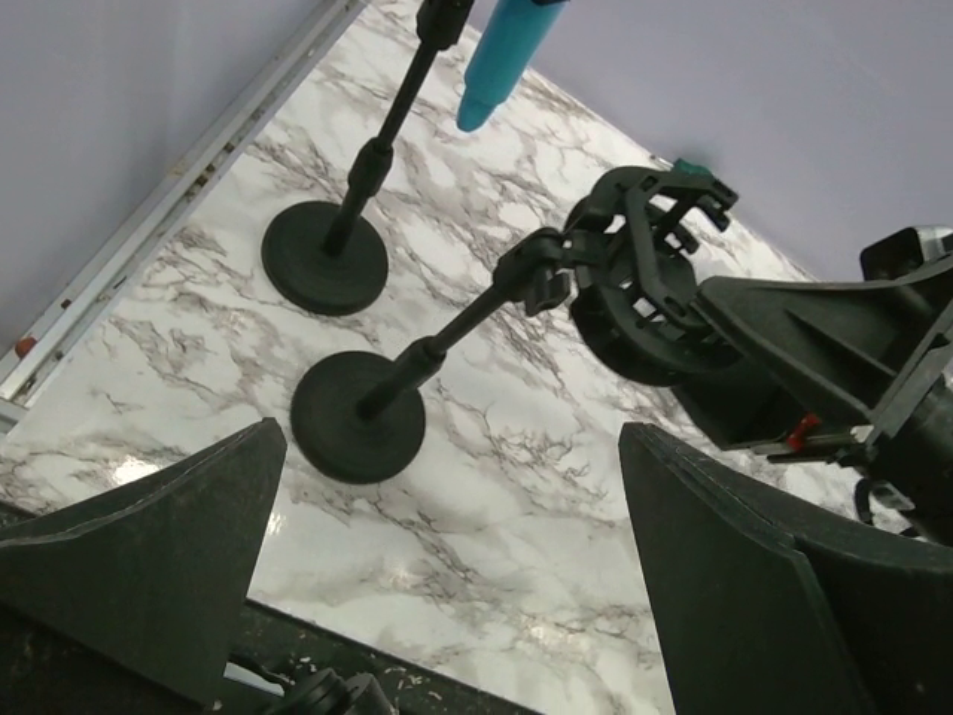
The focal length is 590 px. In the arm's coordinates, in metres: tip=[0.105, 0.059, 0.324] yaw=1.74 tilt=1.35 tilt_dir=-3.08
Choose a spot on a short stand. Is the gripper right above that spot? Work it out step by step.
Short stand: at (425, 356)
Going straight down, the gripper lands at: (269, 567)
Gap right in the image ≈ 0.052 m
Gap up in the image ≈ 0.109 m
Image right, in the arm's axes = (cos(yaw), sin(yaw)) = (cos(1.74), sin(1.74)) = (-0.168, 0.986)
Image up, in the arm's axes = (-sin(yaw), cos(yaw)) = (-0.986, -0.168)
Move = gap right * image right + gap up * image up = 0.052 * (-0.168, 0.986) + 0.109 * (-0.986, -0.168) = (-0.116, 0.033) m
Goal = tip + move = (0.105, 0.059) + (-0.116, 0.033) = (-0.011, 0.092) m
Length of the move = sqrt((-0.116)^2 + 0.033^2) = 0.121 m
Lined up (within 0.02 m)? 0.121 >= 0.02, so no
